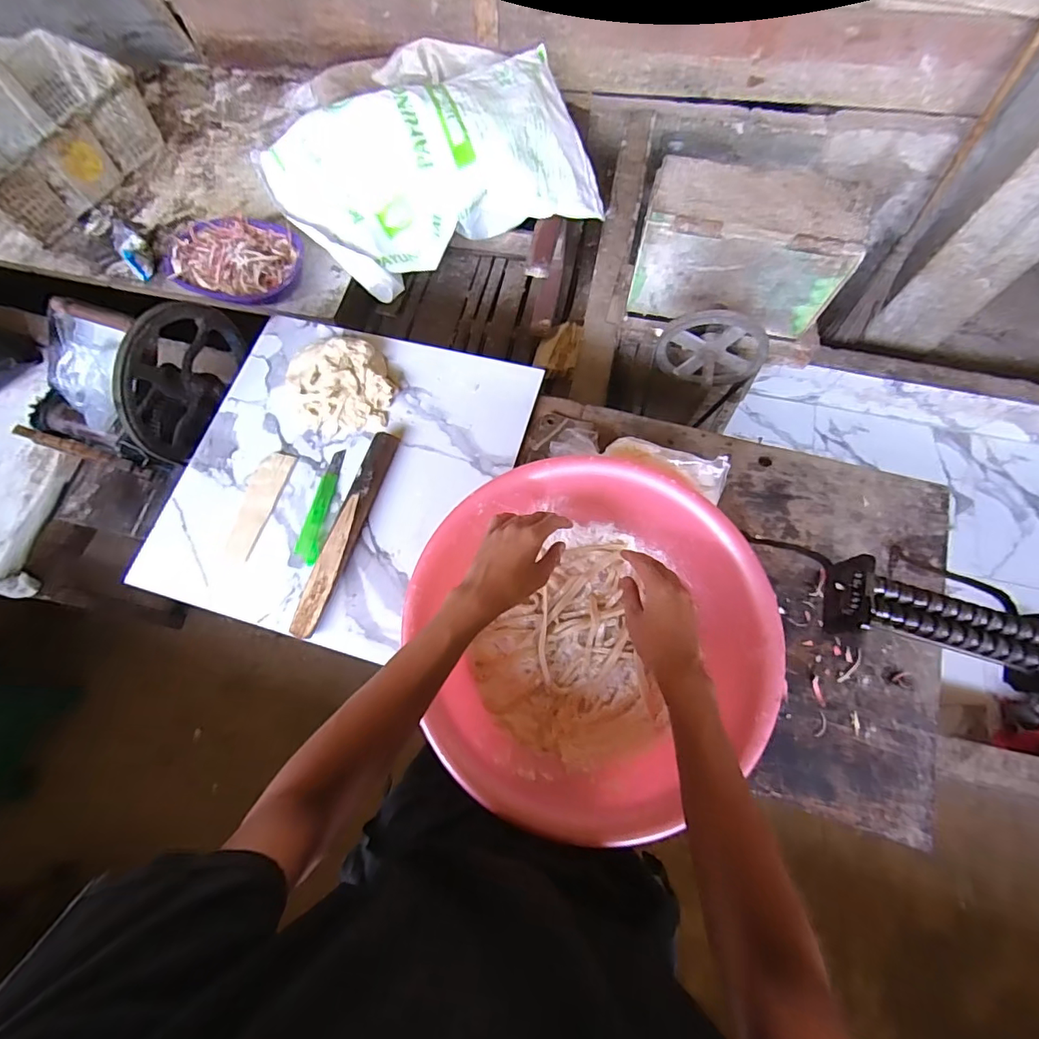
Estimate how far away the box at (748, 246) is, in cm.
92.5
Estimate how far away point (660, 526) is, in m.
0.553
